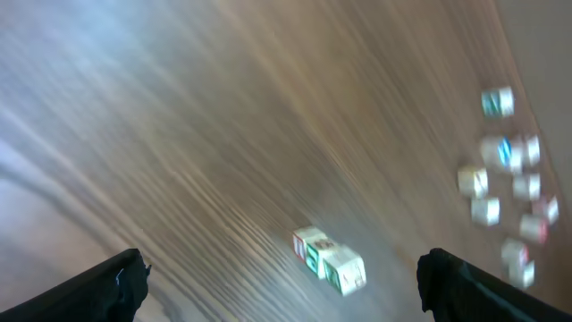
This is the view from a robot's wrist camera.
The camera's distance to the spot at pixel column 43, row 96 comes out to 23.9 centimetres.
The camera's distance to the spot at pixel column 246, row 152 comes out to 31.8 centimetres.
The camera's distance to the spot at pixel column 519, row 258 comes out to 53.4 centimetres.
